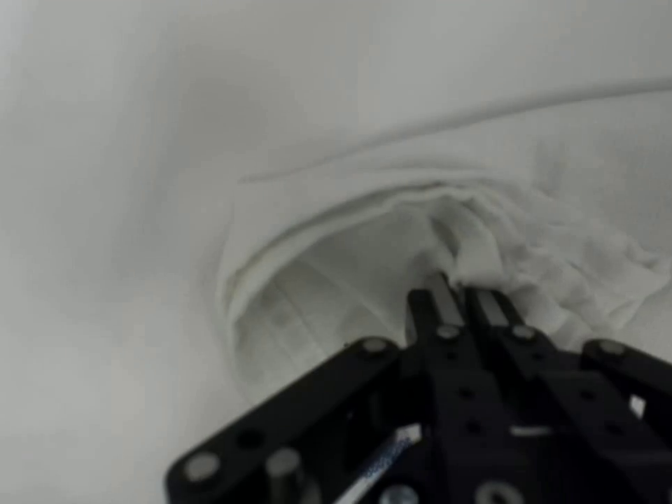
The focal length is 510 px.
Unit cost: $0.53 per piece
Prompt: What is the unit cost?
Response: $0.53 per piece

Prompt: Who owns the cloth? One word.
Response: Unknown

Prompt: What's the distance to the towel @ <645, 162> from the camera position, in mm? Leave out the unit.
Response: 173

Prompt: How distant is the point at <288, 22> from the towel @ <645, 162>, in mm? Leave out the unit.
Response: 129

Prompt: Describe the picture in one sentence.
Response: A black robotic gripper is pinching a crumpled white cloth that lies on a pale surface.

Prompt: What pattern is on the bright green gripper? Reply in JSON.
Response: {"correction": "The gripper is black, not bright green."}

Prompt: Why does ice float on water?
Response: Ice floats because it is less dense than liquid water.

